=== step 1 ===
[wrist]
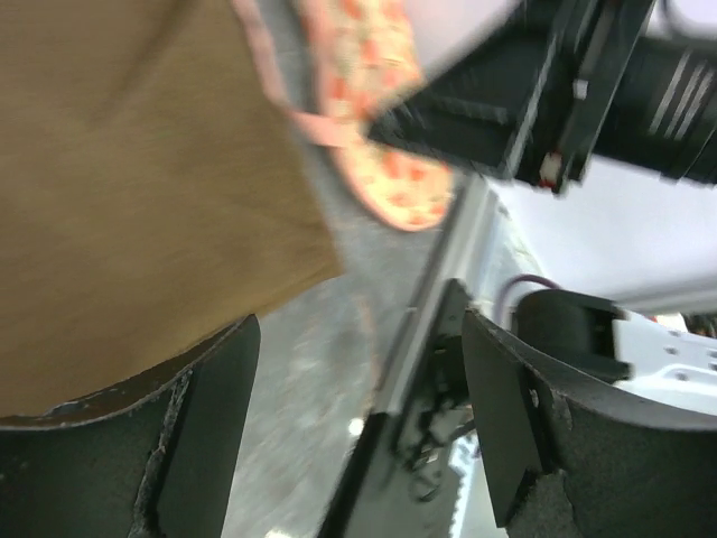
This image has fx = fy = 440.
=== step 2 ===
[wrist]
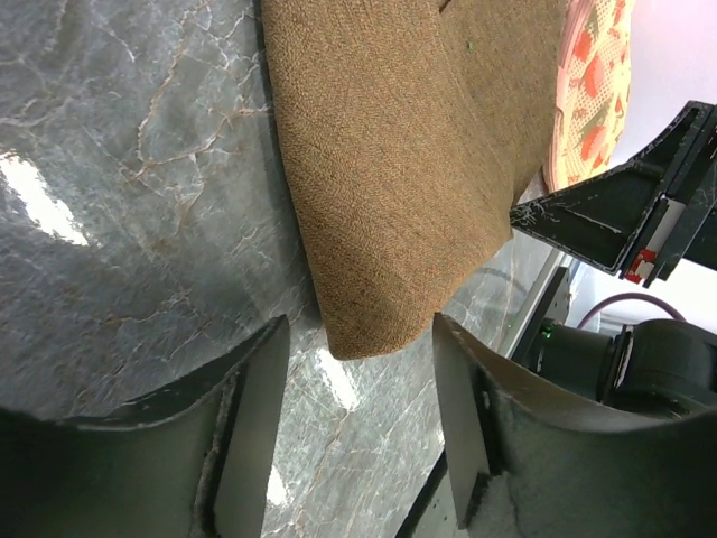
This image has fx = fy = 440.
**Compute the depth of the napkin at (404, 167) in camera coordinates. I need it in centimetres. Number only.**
18

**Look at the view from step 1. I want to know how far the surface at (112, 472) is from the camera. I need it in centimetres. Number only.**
6

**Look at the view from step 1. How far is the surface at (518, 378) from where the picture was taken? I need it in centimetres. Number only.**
10

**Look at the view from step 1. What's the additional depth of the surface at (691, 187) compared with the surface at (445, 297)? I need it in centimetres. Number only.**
9

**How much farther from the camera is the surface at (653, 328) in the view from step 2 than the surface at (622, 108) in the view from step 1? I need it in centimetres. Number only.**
18

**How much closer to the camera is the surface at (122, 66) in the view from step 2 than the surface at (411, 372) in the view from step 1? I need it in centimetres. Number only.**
27

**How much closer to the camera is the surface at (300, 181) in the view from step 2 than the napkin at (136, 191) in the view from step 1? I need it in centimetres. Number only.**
9

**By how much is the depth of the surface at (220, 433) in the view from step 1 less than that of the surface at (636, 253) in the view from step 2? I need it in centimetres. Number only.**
14

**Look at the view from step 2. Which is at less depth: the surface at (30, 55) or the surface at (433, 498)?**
surface at (30, 55)

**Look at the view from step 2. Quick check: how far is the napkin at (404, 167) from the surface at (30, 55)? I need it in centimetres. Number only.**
12

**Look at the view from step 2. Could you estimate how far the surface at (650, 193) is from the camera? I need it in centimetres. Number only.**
24

